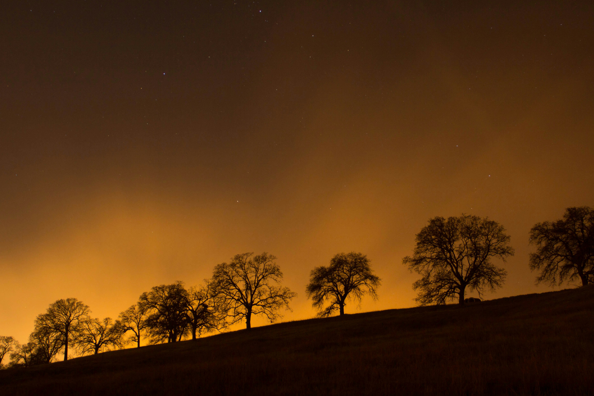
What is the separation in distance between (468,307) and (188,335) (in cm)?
5301

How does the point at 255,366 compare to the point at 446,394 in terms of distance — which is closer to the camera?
the point at 446,394

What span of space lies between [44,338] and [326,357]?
80240 millimetres

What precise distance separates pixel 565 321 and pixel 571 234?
1462 inches

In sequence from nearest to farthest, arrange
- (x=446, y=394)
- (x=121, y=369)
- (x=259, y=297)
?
1. (x=446, y=394)
2. (x=121, y=369)
3. (x=259, y=297)

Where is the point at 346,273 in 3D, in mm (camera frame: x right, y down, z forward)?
(8621, 13092, 67767)

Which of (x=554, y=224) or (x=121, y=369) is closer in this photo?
(x=121, y=369)

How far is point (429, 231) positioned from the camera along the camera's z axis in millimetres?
55604

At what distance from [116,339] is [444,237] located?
216 feet

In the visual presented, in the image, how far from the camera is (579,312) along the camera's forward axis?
25043 mm

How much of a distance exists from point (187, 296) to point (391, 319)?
1646 inches

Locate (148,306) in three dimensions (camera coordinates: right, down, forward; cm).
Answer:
(-2637, 1935, 7171)

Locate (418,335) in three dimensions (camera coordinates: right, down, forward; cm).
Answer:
(853, 963, 2729)

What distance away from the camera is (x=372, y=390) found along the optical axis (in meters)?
12.8

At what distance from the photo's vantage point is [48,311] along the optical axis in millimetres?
80649

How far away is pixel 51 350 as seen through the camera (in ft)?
267

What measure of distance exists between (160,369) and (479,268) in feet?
145

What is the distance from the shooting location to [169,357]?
107 ft

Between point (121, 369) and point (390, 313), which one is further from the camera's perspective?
point (390, 313)

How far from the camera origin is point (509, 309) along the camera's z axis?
3700 centimetres

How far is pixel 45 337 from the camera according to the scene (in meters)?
79.8

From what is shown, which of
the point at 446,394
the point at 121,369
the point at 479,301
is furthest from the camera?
the point at 479,301

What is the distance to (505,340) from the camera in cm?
1892
